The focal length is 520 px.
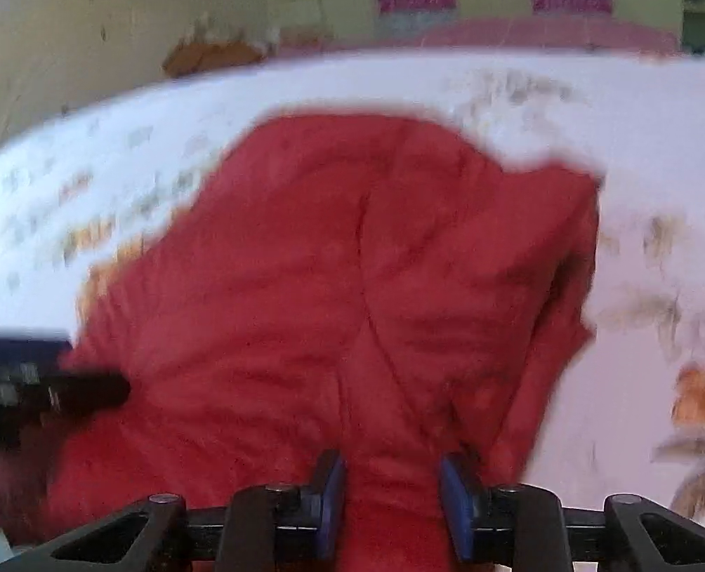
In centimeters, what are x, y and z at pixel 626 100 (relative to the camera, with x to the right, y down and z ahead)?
(26.2, -18.9, 44.2)

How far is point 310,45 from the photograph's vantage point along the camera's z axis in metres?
2.084

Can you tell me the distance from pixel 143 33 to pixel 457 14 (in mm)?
1382

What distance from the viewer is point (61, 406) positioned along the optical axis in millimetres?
175

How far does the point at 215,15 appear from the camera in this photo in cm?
201.6

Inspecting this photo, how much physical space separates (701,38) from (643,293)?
2.763m

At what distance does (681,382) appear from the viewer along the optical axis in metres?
0.187

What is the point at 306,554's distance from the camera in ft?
0.283

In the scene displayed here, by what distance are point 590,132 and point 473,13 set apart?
83.76 inches

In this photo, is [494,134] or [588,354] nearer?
[588,354]

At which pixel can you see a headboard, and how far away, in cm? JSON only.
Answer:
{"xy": [62, 65], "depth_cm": 137.0}

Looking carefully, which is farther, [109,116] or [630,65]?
[109,116]

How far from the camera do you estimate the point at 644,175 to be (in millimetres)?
327

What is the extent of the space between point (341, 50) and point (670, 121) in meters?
1.759

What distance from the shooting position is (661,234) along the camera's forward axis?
269mm

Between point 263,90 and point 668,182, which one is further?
point 263,90

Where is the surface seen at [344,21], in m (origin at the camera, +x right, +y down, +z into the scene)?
(-0.056, -1.315, 2.367)

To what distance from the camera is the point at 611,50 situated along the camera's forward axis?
1.348 metres
